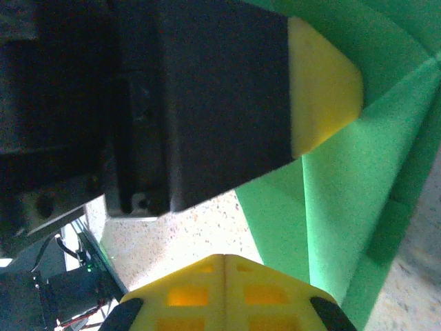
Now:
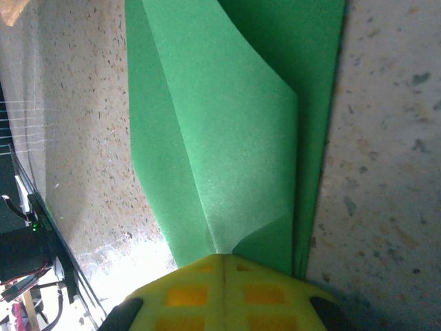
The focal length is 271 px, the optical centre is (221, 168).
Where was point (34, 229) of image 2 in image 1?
[88, 269]
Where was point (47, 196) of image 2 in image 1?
[103, 238]
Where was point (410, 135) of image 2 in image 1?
out of view
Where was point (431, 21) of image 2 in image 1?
out of view
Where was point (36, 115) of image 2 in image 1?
hidden
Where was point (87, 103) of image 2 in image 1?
hidden
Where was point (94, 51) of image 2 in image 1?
hidden
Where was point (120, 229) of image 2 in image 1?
hidden
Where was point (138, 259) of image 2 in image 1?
hidden
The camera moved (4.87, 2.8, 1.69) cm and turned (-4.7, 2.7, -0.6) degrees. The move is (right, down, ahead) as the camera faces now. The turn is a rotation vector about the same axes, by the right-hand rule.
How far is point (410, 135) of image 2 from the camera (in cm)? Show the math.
Match in image 1: out of view, so can't triangulate
Estimated depth ≈ 4.9 cm
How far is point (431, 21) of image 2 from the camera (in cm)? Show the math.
Match in image 1: out of view, so can't triangulate
Estimated depth ≈ 4.4 cm
